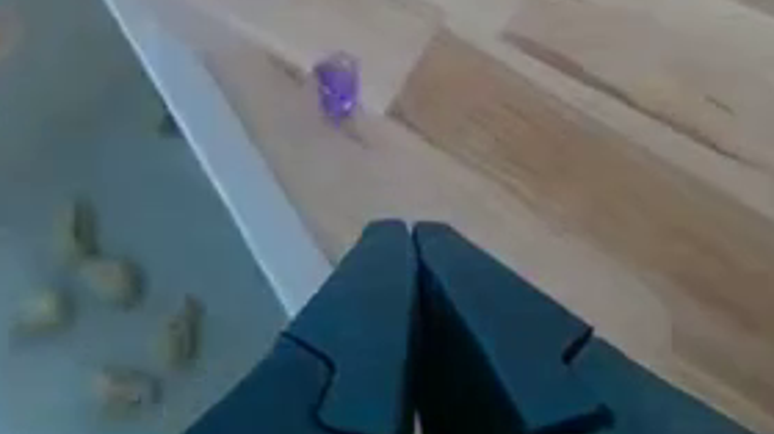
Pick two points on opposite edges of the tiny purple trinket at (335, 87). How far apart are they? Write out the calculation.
Actual size ≈ 2.6 cm
Endpoints: (335, 53), (335, 123)
Apparent size = 123 - 53 = 70 px
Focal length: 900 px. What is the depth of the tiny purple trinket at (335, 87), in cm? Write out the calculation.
Distance from the camera = focal length × actual size / apparent size = 900 × 2.6 / 70 = 33.4 cm
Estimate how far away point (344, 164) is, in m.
0.322
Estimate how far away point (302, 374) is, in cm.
6.7
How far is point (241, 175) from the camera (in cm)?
29.4
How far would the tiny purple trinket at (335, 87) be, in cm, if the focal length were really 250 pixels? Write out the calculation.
Distance from the camera = focal length × actual size / apparent size = 250 × 2.6 / 70 = 9.3 cm
